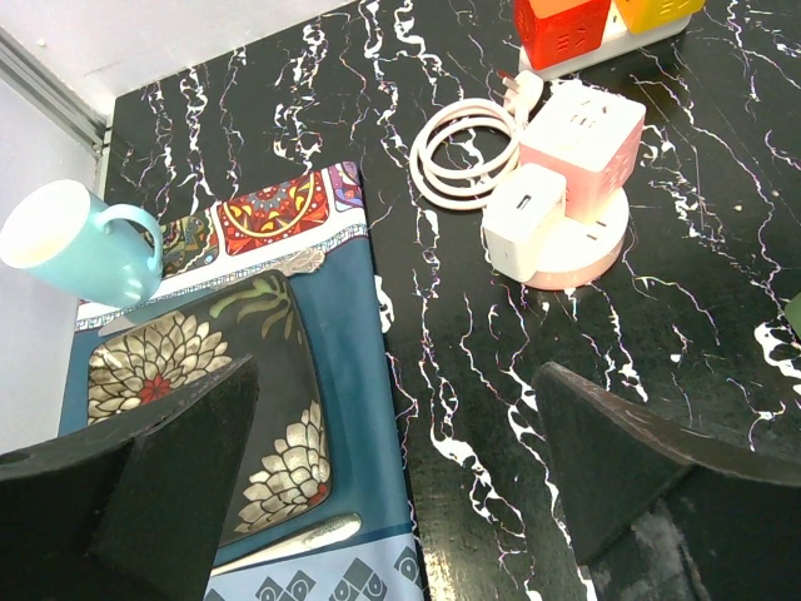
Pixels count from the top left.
[request] Which way should the pink cube socket be pushed to move it toward the nearest side edge of the photo, left or right? Return JSON.
[reply] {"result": "right"}
[request] If a robot sorting these two by position mixed up its rule and ordered them right-to-left instead of left-to-right, which comes first, the turquoise mug or the pink cube socket? Return JSON.
[reply] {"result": "the pink cube socket"}
[request] If the turquoise mug slid straight away from the gripper, which way would it move across this image, right or left? Return JSON.
[reply] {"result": "left"}
